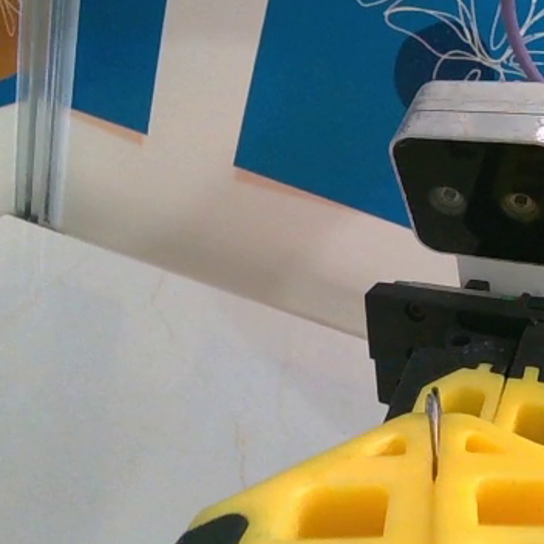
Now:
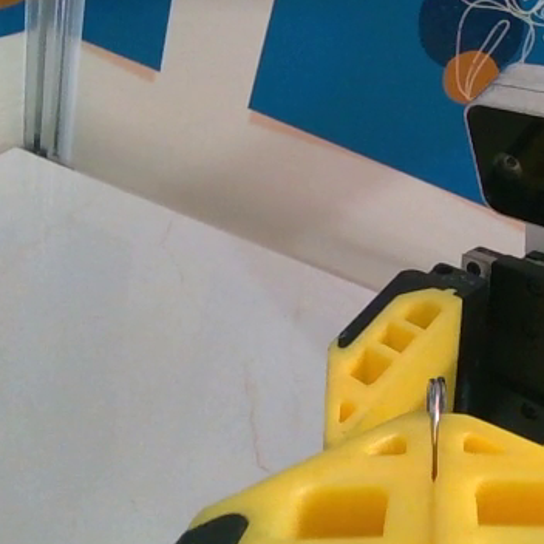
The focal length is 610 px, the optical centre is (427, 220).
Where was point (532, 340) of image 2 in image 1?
moved
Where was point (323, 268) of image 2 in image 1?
[313, 319]
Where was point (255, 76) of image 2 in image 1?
[239, 134]
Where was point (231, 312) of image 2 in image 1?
[220, 367]
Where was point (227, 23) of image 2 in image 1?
[211, 86]
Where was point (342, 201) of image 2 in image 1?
[329, 252]
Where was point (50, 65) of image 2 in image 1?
[40, 134]
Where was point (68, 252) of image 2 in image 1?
[58, 315]
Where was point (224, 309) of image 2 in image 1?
[213, 364]
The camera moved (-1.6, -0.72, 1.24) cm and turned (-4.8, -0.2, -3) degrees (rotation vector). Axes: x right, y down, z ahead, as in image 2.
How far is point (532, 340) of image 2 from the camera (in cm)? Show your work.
Match in image 1: it moved, so can't triangulate
Depth by eye ≈ 19.5 cm
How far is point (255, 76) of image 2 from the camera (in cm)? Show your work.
Match in image 1: (239, 134)
Lens distortion: small
With the camera's turn undone = (239, 134) rotated by (4.8, 0.2, 3) degrees = (244, 71)
Parallax in x = 244 - 255 = -11 px
Pixels from centre = 244 - 427 = -183 px
Depth = (focal length · move right - pixels from centre · move ahead) / parallax = (610 · (-1.6) - (-183) · 1.24) / (-11) = (-976 - (-226.92)) / (-11) = -749.08 / (-11) = 68.1 cm
